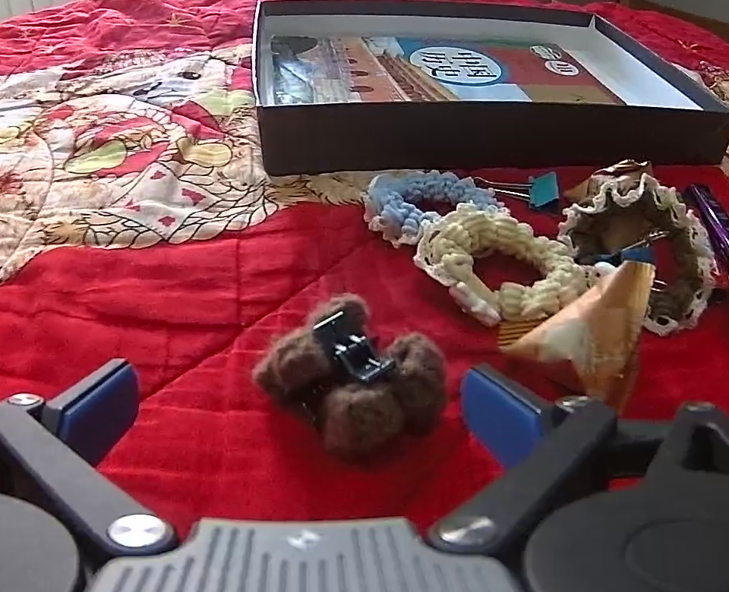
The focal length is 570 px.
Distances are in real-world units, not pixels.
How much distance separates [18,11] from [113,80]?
5.416ft

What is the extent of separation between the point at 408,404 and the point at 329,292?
76 mm

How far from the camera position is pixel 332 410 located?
0.162 m

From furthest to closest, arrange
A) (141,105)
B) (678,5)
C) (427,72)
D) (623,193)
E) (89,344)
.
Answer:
(678,5), (427,72), (141,105), (623,193), (89,344)

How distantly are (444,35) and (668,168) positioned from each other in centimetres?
23.5

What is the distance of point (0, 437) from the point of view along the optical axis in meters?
0.078

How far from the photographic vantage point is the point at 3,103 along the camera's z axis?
0.354 metres

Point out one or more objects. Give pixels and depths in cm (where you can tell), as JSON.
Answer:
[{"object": "cream scrunchie", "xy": [502, 262], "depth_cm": 24.7}, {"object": "purple bar", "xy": [718, 223], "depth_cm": 27.5}, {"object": "black shallow box", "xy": [493, 136], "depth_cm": 30.2}, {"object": "blue binder clip", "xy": [535, 190], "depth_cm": 29.3}, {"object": "tan paper pyramid", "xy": [585, 330], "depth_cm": 18.2}, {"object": "brown lace-edged scrunchie", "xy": [646, 244]}]

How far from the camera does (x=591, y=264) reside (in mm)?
244

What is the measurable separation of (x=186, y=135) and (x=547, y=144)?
216 mm

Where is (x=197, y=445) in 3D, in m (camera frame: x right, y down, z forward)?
(-0.053, 0.050, 0.175)

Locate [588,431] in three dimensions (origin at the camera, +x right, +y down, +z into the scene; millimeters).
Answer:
(39, 24, 91)

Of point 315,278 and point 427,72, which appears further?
point 427,72

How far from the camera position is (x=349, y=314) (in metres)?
0.186

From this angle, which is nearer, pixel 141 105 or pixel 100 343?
pixel 100 343

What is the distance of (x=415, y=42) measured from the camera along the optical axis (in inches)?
17.65

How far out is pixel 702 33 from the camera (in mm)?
608

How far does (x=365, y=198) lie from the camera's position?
0.256m
